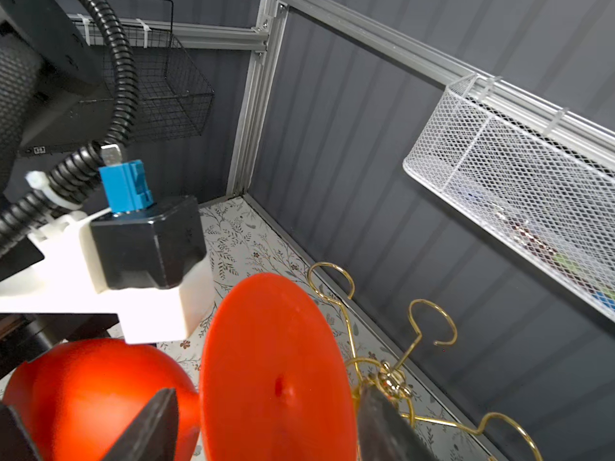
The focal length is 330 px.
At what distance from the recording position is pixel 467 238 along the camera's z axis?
1.850ft

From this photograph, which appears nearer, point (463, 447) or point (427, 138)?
point (427, 138)

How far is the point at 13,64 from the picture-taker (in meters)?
0.10

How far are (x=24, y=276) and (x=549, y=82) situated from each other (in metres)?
0.55

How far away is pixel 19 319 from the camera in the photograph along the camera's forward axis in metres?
0.12

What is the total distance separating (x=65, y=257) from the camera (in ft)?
0.35

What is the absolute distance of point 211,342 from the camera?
8.8 centimetres

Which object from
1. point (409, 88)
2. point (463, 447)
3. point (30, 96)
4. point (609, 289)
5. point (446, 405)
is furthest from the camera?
point (446, 405)

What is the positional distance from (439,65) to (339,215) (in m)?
0.33

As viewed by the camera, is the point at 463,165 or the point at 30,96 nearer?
the point at 30,96

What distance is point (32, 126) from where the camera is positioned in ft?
0.41

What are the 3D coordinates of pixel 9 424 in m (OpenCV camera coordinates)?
(-0.111, 0.068, 0.110)

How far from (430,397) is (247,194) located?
0.63 meters

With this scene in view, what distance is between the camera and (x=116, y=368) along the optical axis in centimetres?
13.9

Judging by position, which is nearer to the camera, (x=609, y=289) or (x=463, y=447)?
(x=609, y=289)

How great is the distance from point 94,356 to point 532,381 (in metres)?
0.64

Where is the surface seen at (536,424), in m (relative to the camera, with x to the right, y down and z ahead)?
(0.363, 0.292, 0.580)

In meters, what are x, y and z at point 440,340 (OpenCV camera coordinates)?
(0.245, 0.194, 0.655)

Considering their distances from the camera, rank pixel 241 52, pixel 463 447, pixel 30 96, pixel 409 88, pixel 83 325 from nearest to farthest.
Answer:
pixel 30 96 → pixel 83 325 → pixel 409 88 → pixel 463 447 → pixel 241 52

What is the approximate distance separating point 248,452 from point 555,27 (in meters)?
0.53

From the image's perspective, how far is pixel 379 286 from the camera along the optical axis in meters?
0.72

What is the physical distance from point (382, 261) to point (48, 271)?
62.5cm

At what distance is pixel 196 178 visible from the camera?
811 mm
